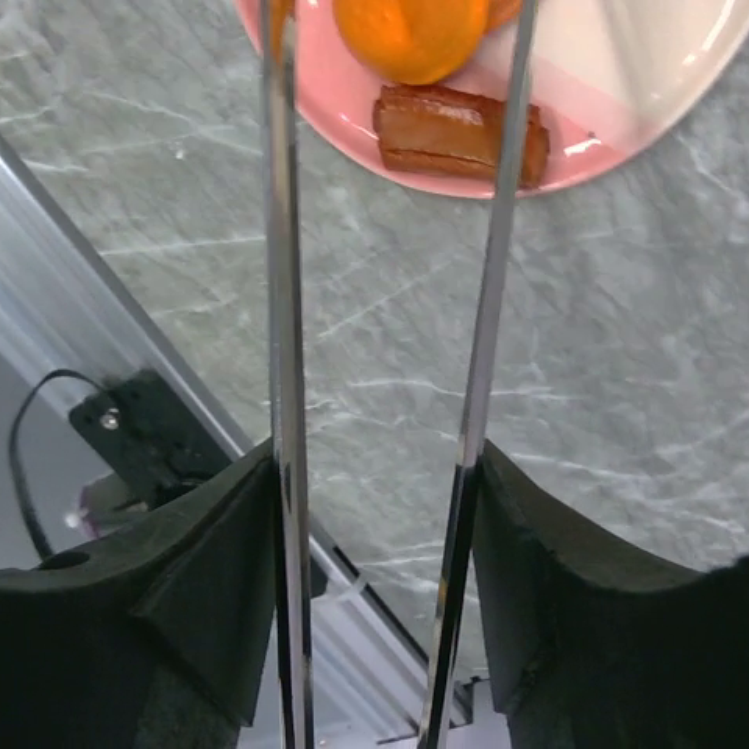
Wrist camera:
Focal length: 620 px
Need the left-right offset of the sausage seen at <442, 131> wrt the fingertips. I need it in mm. 22 mm to the right or so.
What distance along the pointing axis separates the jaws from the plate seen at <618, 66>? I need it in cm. Around 17.0 cm forward.
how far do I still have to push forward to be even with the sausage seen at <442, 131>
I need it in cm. Something like 15.7 cm.
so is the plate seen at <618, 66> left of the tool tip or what No
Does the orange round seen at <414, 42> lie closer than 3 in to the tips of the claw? No
